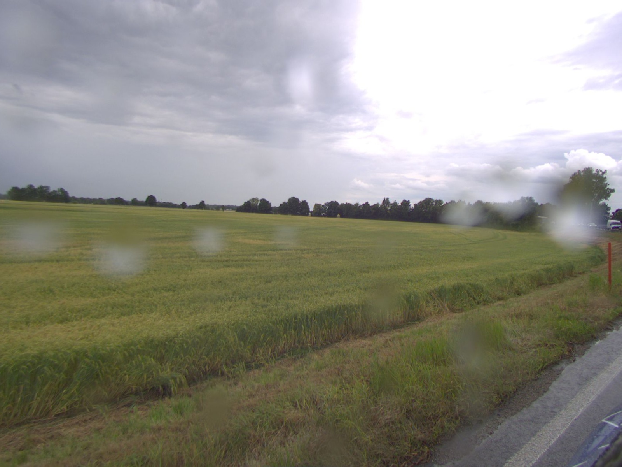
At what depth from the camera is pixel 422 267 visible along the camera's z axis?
1851 cm

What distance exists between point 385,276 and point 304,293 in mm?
5324

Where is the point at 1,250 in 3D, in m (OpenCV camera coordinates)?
(-14.79, 0.77, 18.21)

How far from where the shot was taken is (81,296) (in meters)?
9.10

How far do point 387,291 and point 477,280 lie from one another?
18.6ft

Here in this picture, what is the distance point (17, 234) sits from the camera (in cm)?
2610

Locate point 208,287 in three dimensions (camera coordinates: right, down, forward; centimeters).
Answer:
(-291, 145, 1088)

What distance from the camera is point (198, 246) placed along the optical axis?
75.9ft

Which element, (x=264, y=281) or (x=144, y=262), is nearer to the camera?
(x=264, y=281)

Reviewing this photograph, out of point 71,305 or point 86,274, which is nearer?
point 71,305

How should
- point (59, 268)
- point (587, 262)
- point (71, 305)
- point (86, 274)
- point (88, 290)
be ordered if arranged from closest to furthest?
point (71, 305), point (88, 290), point (86, 274), point (59, 268), point (587, 262)

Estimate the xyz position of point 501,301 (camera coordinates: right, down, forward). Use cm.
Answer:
(538, 185, 1101)

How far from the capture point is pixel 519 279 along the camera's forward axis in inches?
619

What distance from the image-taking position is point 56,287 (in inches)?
386

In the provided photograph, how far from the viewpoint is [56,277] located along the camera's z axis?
37.9 ft

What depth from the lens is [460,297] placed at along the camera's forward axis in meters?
11.6

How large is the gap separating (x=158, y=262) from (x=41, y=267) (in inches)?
157

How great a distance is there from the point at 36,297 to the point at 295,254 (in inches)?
547

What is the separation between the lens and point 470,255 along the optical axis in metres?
26.2

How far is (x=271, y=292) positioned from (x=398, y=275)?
280 inches

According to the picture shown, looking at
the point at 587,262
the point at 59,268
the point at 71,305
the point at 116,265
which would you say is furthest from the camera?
the point at 587,262

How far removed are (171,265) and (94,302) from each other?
5.92m

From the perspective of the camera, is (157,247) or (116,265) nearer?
(116,265)
